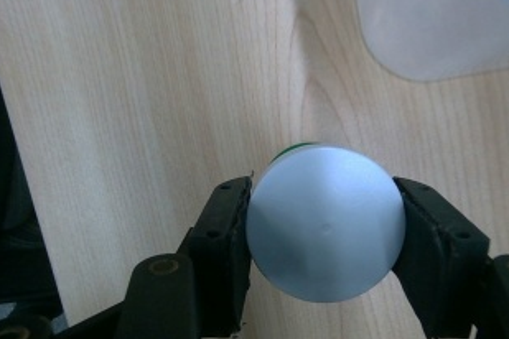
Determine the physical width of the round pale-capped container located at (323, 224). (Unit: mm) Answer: 39 mm
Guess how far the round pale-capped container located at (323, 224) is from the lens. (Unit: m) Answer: 0.087 m
